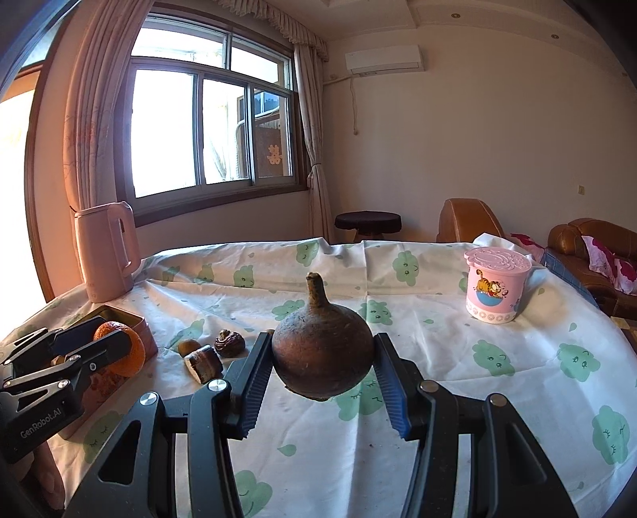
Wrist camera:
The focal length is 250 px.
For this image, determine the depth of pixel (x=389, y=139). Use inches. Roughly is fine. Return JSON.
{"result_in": 83}
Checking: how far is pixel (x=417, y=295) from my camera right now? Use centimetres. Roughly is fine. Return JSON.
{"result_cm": 36}
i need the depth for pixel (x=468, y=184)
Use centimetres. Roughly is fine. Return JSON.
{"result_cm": 190}
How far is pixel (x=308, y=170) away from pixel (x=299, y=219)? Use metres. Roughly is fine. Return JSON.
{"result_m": 0.53}
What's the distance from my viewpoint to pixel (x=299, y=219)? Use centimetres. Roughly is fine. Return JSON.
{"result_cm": 230}
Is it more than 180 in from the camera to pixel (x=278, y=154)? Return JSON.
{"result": false}
